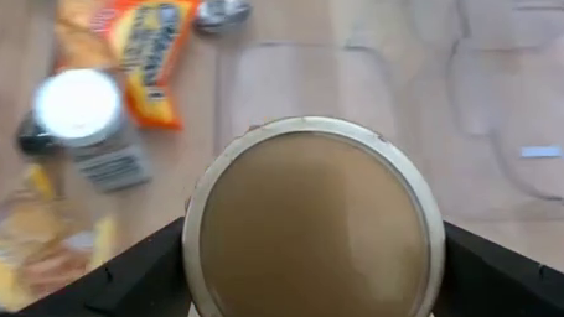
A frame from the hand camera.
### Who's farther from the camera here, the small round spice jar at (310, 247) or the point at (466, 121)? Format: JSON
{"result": "point at (466, 121)"}

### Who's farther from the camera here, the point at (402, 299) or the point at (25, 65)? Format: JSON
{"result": "point at (25, 65)"}

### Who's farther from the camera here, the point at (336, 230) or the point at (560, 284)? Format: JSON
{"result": "point at (336, 230)"}

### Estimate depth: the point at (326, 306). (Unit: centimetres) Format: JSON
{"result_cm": 8.6}

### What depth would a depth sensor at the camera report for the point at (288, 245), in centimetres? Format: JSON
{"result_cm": 8.8}

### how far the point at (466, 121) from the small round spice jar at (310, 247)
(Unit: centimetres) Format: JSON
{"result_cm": 33.8}

